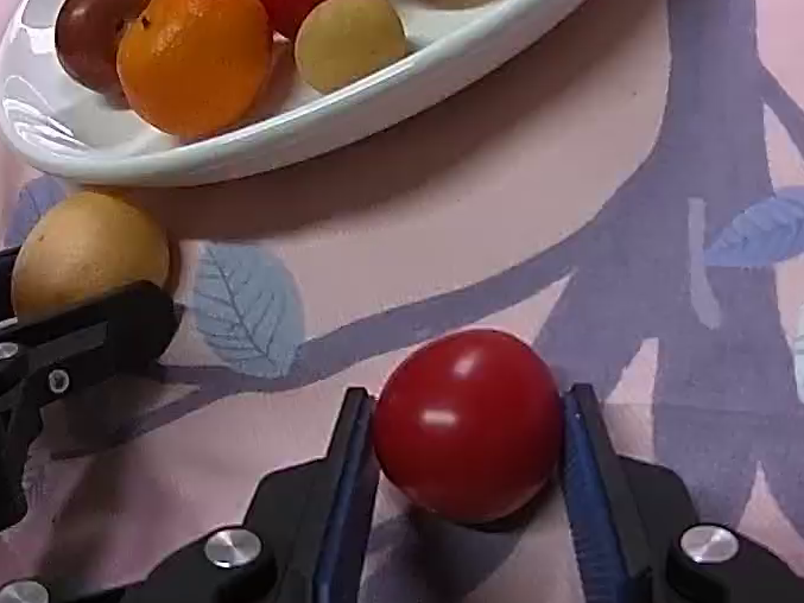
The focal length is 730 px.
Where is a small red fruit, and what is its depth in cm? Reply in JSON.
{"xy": [469, 424], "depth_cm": 10.9}
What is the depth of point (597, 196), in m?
0.154
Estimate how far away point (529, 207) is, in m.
0.158
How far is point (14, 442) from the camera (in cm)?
10.4
